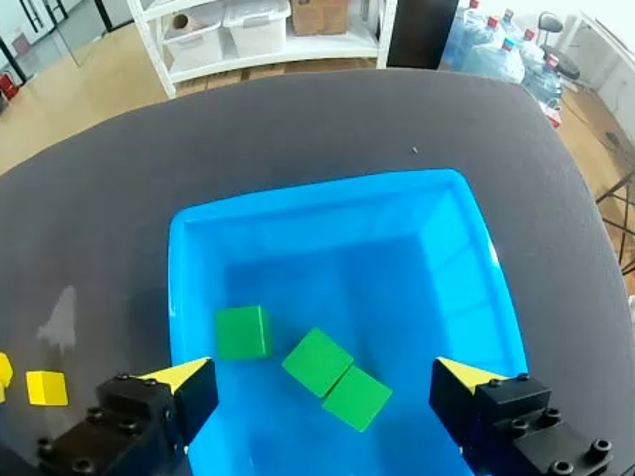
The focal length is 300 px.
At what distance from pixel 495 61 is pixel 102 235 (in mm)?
1411

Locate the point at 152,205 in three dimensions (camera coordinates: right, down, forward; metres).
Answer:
(-0.150, -0.032, 0.241)

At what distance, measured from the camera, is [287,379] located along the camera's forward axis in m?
0.178

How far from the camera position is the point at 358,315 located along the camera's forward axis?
19.3cm

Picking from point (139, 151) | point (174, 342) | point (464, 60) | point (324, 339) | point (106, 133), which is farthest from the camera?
point (464, 60)

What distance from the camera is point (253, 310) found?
0.575ft

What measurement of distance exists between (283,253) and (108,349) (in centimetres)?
17.1

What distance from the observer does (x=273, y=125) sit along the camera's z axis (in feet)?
0.887

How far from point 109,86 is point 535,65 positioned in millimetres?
2517

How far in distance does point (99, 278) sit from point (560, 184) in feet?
1.530

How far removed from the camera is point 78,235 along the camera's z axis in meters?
0.235

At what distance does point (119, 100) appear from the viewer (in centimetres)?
144.5

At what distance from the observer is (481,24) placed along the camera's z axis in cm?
98.2

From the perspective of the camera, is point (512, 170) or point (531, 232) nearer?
point (531, 232)

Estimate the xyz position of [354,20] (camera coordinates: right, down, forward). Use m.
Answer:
(0.179, -1.213, 1.326)

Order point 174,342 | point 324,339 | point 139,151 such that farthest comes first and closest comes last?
point 139,151
point 324,339
point 174,342

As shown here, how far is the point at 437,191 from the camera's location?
0.165 m

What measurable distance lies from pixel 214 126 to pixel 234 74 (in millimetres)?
1297

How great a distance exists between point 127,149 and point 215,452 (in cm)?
30.4

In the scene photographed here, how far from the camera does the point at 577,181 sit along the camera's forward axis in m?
0.243

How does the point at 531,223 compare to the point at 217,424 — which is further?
the point at 531,223

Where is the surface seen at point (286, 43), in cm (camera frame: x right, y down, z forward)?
(-16.4, -95.5, 123.1)

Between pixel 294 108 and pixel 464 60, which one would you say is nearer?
pixel 294 108
